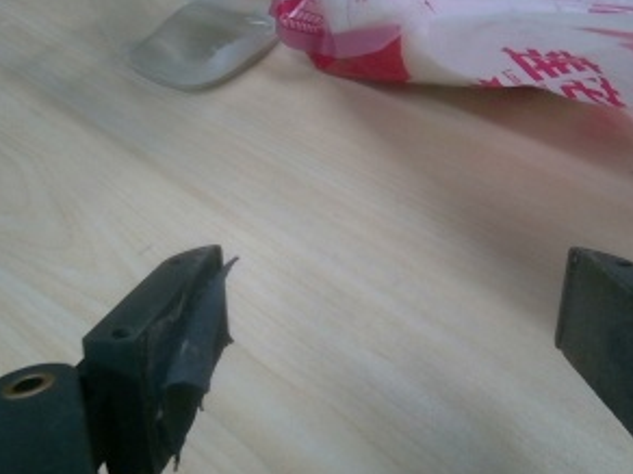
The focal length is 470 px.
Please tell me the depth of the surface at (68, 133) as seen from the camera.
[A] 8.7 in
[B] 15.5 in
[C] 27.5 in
A
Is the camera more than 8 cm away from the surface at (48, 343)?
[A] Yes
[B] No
A
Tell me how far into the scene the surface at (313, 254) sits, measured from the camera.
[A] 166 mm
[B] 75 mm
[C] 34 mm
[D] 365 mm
A
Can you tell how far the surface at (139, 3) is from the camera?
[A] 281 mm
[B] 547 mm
A
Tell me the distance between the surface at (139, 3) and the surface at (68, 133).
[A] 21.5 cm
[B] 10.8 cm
B
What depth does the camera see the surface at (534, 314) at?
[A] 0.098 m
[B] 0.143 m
B
